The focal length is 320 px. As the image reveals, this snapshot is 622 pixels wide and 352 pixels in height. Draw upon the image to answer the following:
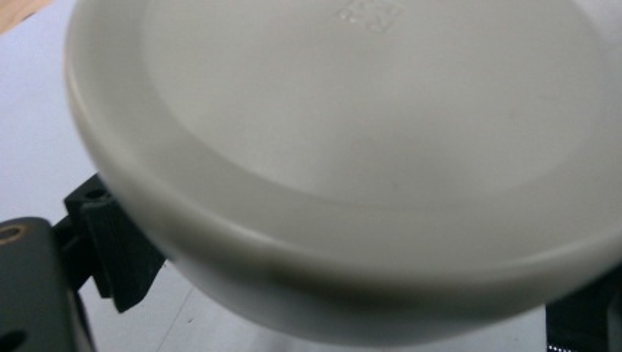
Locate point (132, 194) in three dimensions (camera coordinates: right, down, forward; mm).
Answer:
(-40, 4, 71)

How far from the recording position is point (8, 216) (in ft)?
0.693

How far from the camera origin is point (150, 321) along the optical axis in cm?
18.0

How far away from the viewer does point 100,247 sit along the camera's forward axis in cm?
7.4

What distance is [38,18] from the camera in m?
0.326

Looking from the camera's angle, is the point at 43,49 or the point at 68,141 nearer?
the point at 68,141

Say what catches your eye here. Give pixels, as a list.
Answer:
- dish [352,147]

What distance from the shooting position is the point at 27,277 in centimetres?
6.1

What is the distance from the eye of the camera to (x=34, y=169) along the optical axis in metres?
0.231

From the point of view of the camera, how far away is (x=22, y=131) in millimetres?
248

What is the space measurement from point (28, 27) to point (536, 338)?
0.496 meters

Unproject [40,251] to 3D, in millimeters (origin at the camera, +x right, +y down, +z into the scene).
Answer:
(-58, 16, 67)

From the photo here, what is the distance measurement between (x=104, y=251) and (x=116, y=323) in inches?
5.42

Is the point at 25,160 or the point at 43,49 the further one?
the point at 43,49

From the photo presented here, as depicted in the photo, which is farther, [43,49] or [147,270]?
[43,49]

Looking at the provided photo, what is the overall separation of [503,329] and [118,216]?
20.5cm

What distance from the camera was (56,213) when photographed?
0.213 meters

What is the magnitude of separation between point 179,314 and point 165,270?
0.096 ft
